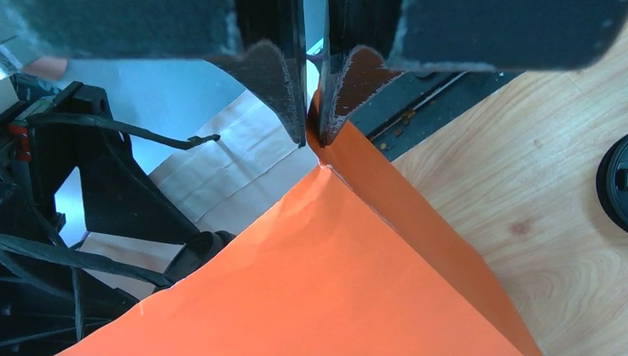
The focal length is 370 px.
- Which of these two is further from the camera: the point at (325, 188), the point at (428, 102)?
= point at (428, 102)
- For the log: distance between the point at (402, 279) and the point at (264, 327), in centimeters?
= 5.4
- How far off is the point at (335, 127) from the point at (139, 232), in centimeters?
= 19.9
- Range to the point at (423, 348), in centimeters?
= 15.1
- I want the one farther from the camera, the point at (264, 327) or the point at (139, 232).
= point at (139, 232)
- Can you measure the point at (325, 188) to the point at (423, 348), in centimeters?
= 8.8
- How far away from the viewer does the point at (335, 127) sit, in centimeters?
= 11.8
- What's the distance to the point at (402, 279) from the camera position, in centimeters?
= 13.3
